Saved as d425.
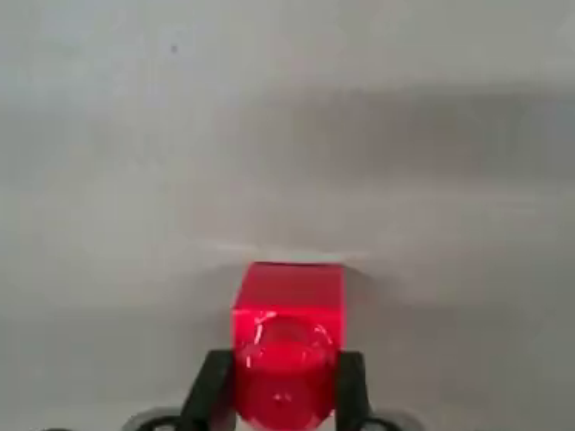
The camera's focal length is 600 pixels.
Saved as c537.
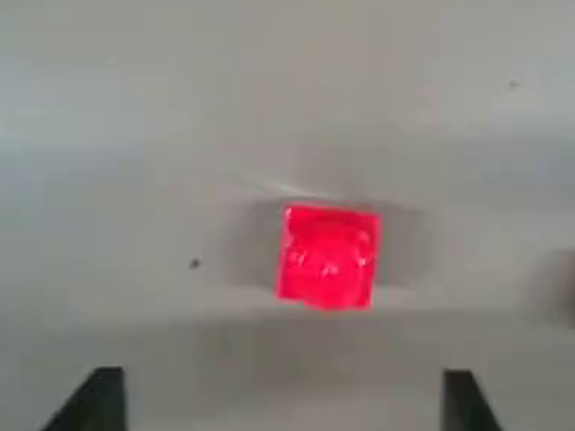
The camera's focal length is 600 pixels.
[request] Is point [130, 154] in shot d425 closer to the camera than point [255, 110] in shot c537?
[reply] Yes.
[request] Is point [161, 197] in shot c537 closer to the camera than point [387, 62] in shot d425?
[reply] No.
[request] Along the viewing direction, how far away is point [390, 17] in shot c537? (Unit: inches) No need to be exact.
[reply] 9
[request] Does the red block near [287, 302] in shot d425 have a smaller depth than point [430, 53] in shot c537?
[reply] Yes.
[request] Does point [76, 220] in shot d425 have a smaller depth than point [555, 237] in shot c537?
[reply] Yes.
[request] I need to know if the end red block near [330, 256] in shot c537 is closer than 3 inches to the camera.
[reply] No.
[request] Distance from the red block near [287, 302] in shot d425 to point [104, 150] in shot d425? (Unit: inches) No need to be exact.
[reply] 3
